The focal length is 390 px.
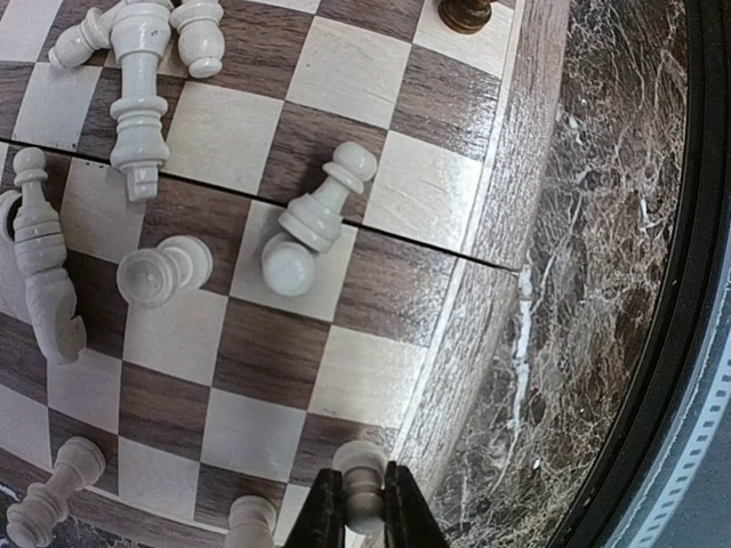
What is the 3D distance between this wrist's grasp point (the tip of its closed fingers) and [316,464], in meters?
0.03

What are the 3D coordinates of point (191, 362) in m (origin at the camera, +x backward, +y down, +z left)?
(-0.109, 0.026, 0.050)

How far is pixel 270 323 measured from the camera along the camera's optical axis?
110 millimetres

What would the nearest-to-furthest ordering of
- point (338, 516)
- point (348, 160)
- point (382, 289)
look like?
point (338, 516)
point (348, 160)
point (382, 289)

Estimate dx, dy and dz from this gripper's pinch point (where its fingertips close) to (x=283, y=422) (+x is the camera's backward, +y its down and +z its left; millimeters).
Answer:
(-23, -8, 25)

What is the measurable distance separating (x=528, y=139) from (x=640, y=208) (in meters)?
0.09

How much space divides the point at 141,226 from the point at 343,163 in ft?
0.20

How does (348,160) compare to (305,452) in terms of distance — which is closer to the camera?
(348,160)

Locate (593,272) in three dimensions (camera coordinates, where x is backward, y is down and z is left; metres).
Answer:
(-0.149, -0.001, -0.103)

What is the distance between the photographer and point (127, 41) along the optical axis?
79 mm

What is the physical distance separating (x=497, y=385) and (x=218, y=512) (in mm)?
120

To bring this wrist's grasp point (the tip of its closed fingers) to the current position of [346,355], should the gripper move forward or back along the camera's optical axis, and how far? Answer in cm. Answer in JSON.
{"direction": "forward", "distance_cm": 2.2}

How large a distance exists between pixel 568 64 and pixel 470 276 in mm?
109

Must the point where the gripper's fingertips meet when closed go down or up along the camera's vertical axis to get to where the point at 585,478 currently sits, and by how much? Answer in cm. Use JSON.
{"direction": "down", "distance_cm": 5.7}

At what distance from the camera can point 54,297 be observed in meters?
0.09

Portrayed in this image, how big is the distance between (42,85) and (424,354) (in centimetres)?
15.4

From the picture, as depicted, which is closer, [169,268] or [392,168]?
[169,268]

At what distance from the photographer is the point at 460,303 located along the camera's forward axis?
0.12 metres

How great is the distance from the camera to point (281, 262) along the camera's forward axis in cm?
8.2

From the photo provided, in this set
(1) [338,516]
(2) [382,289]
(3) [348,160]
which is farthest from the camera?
(2) [382,289]

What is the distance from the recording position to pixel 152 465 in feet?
0.37

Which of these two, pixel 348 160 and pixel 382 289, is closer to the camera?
pixel 348 160

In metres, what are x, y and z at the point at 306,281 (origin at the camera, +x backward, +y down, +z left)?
(-0.083, 0.001, 0.010)

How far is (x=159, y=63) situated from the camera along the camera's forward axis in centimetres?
9.5

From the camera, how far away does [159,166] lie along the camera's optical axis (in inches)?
3.90

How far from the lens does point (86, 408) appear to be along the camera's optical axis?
107mm

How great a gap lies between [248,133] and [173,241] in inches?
1.43
